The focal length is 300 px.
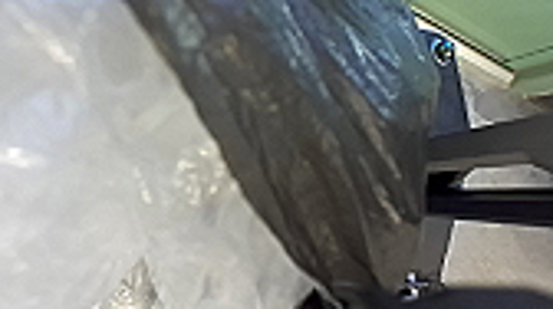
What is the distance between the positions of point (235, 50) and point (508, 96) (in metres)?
1.420

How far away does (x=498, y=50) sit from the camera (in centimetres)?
106.6

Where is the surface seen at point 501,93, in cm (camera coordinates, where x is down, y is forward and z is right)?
(-23.7, 115.4, 87.3)

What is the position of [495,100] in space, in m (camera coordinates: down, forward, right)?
(-0.209, 1.140, 0.837)

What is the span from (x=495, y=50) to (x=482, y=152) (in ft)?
3.725

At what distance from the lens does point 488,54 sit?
1.100 meters

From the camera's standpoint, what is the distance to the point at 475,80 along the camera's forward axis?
1.102 m

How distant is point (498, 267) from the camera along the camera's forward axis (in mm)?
1125

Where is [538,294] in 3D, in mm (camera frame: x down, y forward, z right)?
(32, 67, 59)

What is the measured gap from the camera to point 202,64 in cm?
10.2

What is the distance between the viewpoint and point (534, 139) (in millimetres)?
188

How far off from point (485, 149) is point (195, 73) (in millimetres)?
207

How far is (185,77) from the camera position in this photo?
103 millimetres

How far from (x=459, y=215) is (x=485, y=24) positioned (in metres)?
1.007

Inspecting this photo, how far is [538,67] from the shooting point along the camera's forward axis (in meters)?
1.109

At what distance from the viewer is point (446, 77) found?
596 millimetres
